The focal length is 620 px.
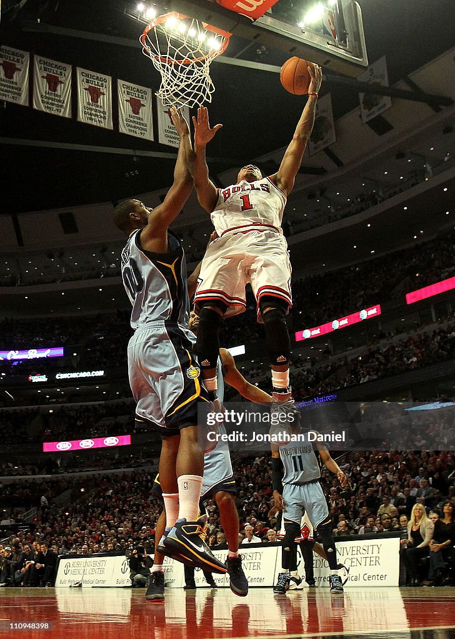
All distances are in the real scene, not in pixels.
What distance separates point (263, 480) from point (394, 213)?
15132mm

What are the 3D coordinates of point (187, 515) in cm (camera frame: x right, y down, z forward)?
(-26, 129, 407)

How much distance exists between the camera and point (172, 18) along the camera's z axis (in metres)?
9.75

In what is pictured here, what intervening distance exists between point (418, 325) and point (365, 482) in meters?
13.9

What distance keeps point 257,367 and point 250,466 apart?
10.2m

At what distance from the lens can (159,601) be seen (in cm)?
550

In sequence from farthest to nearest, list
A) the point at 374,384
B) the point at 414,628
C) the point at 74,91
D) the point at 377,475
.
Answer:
1. the point at 374,384
2. the point at 377,475
3. the point at 74,91
4. the point at 414,628

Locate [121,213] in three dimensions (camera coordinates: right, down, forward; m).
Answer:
(-0.90, -0.91, 5.27)

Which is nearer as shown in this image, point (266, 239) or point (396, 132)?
point (266, 239)

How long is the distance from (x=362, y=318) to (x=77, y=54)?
1790 cm

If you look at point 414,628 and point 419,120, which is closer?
point 414,628

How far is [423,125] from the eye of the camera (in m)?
28.5

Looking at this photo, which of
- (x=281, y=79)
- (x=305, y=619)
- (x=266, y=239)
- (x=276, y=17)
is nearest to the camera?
(x=305, y=619)

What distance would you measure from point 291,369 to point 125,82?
847 inches

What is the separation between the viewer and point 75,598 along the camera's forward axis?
28.0ft

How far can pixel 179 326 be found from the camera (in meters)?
4.90

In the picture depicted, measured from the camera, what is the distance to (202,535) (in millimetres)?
4031

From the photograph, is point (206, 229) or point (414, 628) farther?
point (206, 229)

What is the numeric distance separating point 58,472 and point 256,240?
3582cm

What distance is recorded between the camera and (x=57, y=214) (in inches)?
1500

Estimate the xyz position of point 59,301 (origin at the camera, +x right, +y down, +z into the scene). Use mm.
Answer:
(-11084, -1172, 40719)

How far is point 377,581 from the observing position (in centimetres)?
1039

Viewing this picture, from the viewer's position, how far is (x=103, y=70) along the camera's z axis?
25906mm
